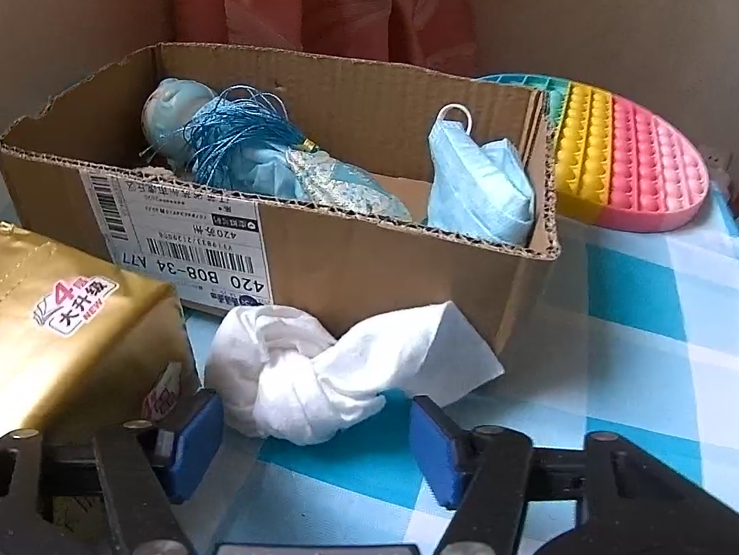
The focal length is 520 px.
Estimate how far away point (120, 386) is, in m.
0.134
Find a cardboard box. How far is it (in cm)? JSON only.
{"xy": [227, 249], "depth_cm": 17.7}
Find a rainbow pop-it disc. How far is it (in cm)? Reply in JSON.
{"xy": [627, 169], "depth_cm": 28.7}
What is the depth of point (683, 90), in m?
0.789
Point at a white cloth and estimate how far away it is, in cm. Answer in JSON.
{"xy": [289, 382], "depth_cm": 15.7}
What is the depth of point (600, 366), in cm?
19.2
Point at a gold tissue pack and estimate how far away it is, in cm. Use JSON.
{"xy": [20, 331], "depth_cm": 12.7}
